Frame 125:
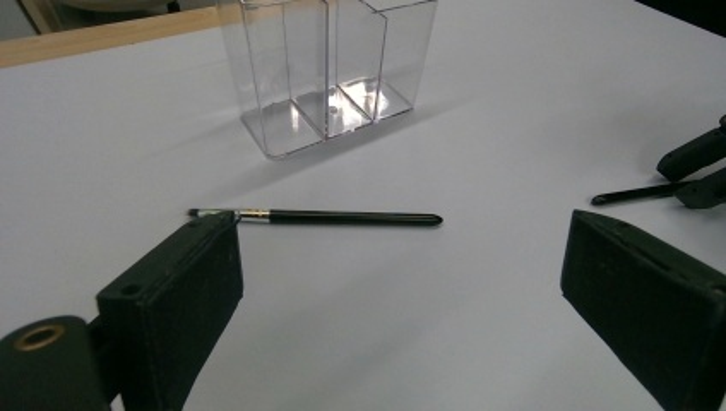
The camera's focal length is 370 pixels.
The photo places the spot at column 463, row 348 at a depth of 0.179 m.
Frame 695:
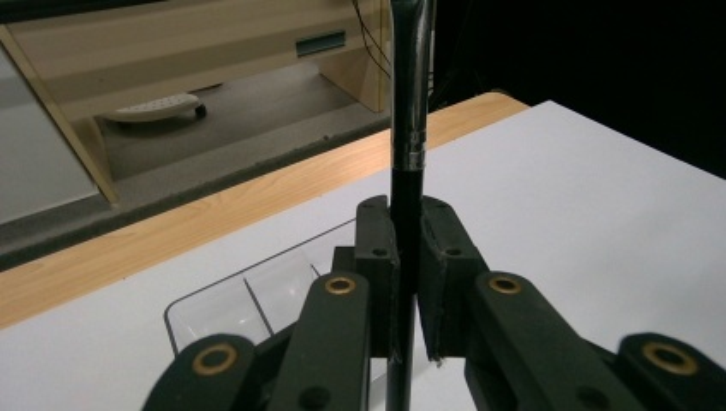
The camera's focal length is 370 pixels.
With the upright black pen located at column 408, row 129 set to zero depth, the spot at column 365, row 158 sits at 0.411 m.
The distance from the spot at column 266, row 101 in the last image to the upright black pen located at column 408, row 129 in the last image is 1.924 m.
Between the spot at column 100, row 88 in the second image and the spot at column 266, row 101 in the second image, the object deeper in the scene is the spot at column 266, row 101 in the second image.
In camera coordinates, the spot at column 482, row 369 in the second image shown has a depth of 0.071 m.
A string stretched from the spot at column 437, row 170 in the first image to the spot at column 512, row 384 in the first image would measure 0.139 m.
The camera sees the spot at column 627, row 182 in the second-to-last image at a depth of 0.265 m.
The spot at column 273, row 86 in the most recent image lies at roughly 2.000 m from the camera.
